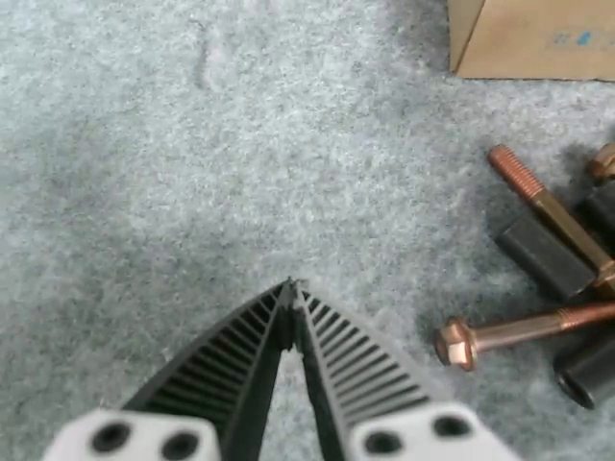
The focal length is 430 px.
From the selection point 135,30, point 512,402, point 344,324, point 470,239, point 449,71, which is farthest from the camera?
point 135,30

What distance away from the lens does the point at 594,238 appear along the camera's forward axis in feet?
0.563

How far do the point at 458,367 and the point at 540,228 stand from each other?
0.063m

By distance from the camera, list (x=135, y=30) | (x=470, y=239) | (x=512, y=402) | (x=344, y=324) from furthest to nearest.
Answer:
(x=135, y=30) → (x=470, y=239) → (x=512, y=402) → (x=344, y=324)

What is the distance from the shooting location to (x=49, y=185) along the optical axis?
20.3cm

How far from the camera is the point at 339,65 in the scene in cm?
21.8

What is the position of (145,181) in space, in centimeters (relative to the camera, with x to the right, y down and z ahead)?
(-7.5, -2.3, 20.1)

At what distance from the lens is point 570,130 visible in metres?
0.198

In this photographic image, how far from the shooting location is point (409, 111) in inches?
8.12

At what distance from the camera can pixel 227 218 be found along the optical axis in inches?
7.58

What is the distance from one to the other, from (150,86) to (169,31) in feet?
0.118

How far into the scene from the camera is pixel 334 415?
0.080 meters

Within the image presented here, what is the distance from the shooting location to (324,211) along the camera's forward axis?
19.1 centimetres

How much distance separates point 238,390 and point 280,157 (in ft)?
0.430

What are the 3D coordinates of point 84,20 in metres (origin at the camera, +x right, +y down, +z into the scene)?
(-0.122, -0.116, 0.237)

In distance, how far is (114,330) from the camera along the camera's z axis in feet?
0.584

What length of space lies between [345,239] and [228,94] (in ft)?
0.313

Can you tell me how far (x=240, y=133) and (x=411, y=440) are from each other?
0.546 ft

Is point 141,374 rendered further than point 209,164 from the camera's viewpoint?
No

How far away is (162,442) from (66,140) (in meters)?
0.187

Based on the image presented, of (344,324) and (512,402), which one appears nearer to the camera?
(344,324)

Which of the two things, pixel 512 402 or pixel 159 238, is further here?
pixel 159 238

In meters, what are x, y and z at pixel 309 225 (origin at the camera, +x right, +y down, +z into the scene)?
(0.001, -0.003, 0.189)
